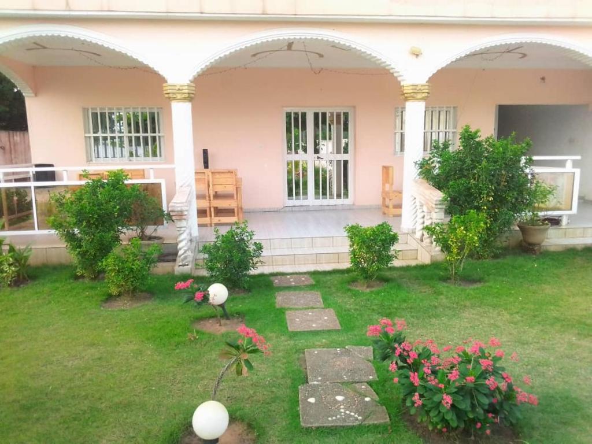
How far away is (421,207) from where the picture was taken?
26.2 feet

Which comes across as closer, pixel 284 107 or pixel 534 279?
pixel 534 279

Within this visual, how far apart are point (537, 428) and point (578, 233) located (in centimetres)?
631

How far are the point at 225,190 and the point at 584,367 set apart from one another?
6.47 m

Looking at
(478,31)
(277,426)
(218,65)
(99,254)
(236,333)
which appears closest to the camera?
(277,426)

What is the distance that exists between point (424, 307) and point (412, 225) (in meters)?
2.74

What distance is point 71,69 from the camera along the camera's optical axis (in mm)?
9953

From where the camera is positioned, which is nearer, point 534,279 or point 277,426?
point 277,426

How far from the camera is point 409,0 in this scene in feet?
25.0

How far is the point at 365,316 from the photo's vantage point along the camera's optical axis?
564 centimetres

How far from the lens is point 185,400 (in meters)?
3.91

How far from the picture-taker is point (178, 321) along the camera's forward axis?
552 centimetres

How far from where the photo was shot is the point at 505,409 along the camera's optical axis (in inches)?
127

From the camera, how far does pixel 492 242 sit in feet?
25.1

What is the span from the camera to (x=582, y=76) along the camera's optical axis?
11664 mm

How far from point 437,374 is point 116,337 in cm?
346

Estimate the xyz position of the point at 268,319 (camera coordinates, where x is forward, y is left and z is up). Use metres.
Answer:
(5.55, 0.32, -1.14)

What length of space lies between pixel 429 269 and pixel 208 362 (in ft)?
13.5

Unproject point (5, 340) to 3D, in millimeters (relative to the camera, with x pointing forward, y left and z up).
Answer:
(5129, 3130, -1274)

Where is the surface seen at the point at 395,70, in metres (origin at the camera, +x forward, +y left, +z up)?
(7.98, -1.67, 2.54)

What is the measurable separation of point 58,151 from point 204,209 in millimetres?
3589

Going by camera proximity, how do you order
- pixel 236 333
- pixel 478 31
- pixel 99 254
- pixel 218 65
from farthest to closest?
pixel 218 65, pixel 478 31, pixel 99 254, pixel 236 333
